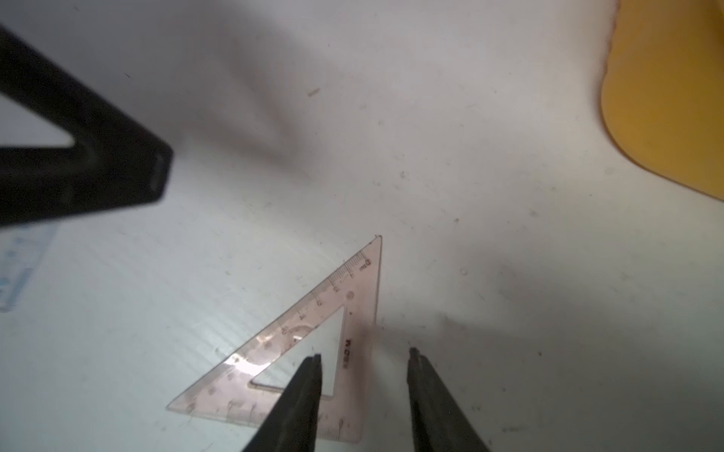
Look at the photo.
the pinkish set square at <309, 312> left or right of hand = left
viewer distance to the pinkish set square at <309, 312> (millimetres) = 119
